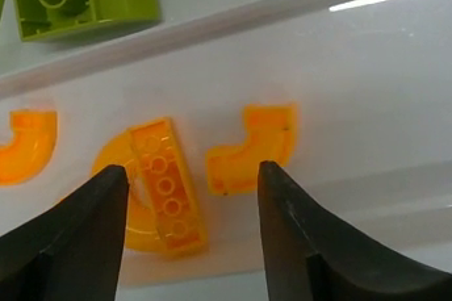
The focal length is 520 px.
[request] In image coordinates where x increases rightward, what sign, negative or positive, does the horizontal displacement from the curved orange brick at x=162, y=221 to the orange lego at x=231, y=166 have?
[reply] Positive
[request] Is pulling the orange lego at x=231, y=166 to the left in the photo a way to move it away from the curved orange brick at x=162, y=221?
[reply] No
